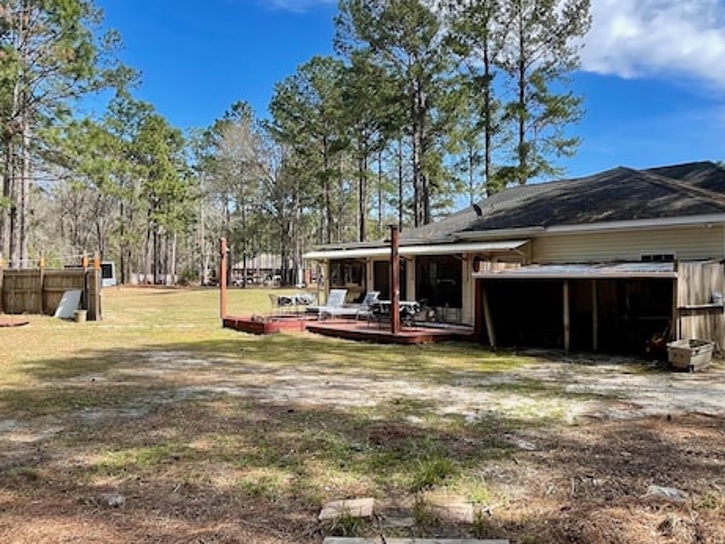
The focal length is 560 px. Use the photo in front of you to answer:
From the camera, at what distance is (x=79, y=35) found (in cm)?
2423

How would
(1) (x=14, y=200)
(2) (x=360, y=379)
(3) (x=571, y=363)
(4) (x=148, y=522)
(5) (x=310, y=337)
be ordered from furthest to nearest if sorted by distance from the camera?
(1) (x=14, y=200) → (5) (x=310, y=337) → (3) (x=571, y=363) → (2) (x=360, y=379) → (4) (x=148, y=522)

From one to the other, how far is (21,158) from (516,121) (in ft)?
73.7

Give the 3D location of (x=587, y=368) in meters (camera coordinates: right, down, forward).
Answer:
(4.01, 1.72, 9.82)

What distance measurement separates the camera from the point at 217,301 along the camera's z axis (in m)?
31.1

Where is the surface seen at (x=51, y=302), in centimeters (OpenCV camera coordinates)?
(-1130, 111, 2054)

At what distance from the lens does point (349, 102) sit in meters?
30.8

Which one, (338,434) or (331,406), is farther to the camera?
(331,406)

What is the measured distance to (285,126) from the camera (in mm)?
39865

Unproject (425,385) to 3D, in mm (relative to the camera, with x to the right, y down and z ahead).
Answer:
(931, 1677, 8188)

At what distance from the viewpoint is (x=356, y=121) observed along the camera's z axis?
32742mm

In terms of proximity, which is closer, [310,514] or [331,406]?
[310,514]

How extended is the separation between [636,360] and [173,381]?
8.43 meters

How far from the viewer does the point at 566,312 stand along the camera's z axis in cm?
1176

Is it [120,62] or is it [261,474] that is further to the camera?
[120,62]

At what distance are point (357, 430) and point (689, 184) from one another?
1382 centimetres

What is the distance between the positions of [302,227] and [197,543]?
5037 cm

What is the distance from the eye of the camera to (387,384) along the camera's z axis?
27.4 ft

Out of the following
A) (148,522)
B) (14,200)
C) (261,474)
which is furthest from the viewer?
(14,200)

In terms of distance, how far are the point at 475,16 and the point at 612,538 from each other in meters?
26.0

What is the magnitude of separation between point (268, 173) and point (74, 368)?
3769 cm

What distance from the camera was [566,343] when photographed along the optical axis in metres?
11.9

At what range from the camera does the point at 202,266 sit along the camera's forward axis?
54.8m
